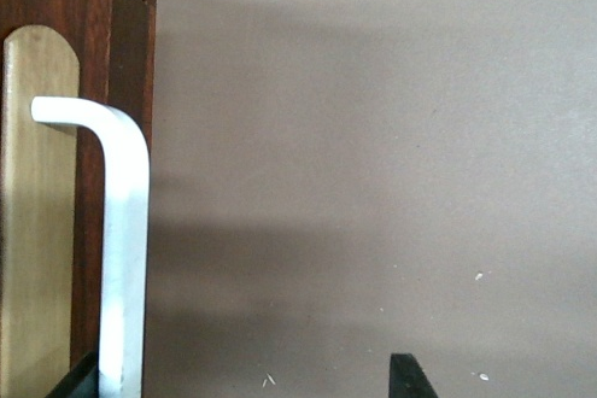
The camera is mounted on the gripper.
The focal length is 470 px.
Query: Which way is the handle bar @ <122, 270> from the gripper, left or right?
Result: left
